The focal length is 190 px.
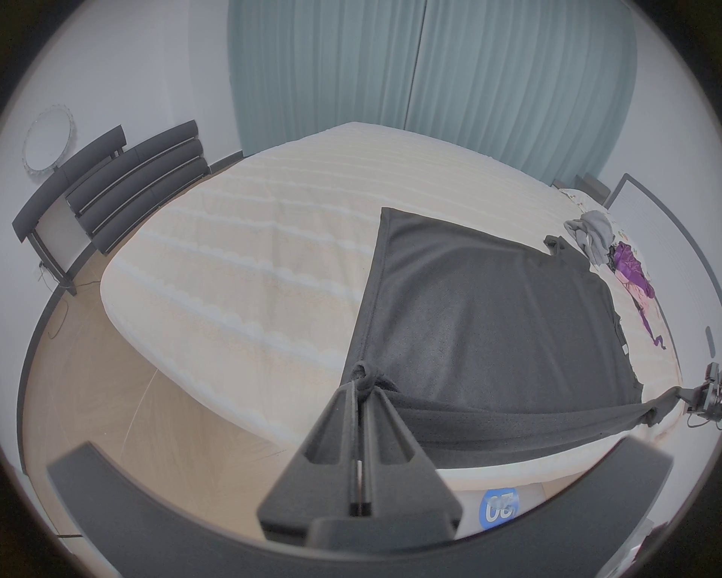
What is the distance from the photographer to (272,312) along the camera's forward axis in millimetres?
194

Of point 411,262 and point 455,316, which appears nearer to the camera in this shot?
point 455,316

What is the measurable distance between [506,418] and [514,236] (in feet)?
1.22

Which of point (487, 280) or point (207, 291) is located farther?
point (487, 280)

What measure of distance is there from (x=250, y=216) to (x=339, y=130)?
84.2 cm

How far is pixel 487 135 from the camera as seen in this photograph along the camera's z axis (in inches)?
40.71

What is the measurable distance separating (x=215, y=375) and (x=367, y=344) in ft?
0.50

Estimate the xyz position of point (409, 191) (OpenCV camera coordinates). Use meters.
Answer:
(0.107, -0.213, 0.394)

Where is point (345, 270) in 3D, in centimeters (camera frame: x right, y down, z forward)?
(-1.9, -2.3, 23.9)

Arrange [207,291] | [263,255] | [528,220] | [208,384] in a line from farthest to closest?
1. [528,220]
2. [263,255]
3. [207,291]
4. [208,384]

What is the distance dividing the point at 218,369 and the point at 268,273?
0.396ft

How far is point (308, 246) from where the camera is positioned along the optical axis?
0.26m

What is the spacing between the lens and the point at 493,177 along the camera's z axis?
0.60 meters

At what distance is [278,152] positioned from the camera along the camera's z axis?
0.51m

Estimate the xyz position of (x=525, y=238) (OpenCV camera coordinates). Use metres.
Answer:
(0.370, -0.113, 0.348)

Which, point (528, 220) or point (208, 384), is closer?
point (208, 384)

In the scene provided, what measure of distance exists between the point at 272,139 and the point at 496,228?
7.071 ft

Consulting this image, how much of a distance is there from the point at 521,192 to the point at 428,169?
42.8cm

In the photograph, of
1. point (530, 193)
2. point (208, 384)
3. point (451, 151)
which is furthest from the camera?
point (451, 151)

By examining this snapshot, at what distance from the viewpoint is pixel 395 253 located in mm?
260

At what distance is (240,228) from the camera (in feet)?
0.89

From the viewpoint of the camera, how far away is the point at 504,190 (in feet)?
1.75

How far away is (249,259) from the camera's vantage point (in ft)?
0.77
